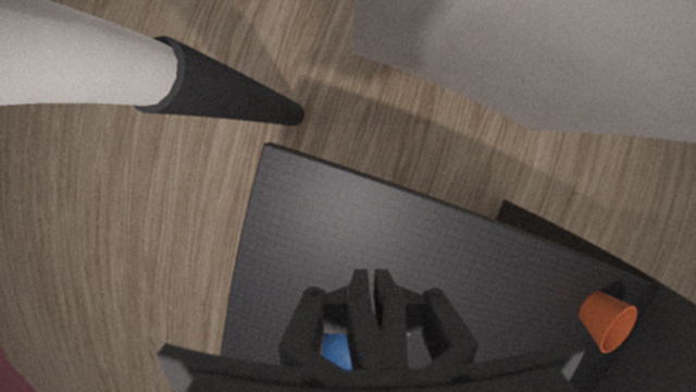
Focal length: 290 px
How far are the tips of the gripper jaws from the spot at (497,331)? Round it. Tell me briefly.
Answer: approx 0.32 meters
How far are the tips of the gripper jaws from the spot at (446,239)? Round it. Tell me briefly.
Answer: approx 0.21 meters
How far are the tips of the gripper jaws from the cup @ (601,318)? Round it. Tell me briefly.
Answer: approx 0.40 meters
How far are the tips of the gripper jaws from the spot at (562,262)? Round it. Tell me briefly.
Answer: approx 0.34 meters
